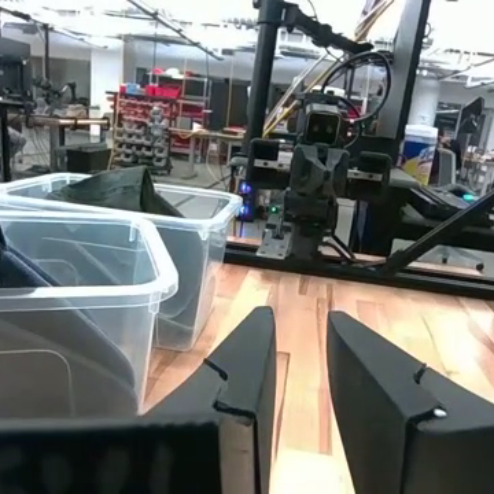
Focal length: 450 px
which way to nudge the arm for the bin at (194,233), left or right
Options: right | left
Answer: left
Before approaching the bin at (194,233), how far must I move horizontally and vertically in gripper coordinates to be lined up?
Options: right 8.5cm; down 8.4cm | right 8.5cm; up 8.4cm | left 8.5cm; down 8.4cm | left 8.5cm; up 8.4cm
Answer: left 8.5cm; down 8.4cm
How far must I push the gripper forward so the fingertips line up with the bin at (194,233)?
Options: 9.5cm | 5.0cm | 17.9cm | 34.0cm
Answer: 34.0cm
